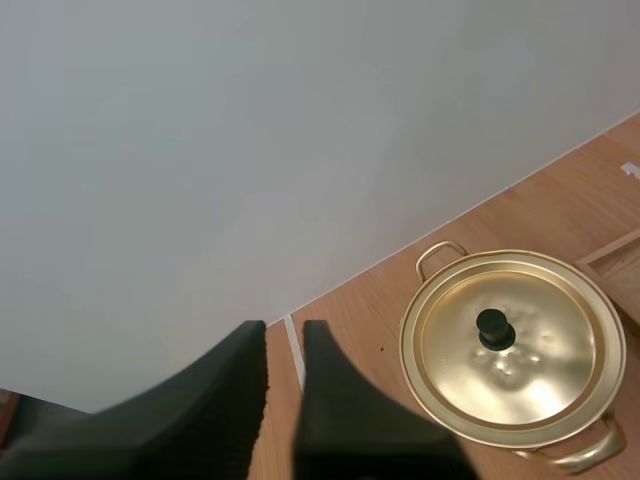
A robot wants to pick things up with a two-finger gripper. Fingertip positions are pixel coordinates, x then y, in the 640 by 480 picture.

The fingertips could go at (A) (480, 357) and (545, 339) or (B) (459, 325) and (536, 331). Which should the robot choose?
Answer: B

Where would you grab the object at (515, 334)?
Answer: [[467, 347], [530, 329]]

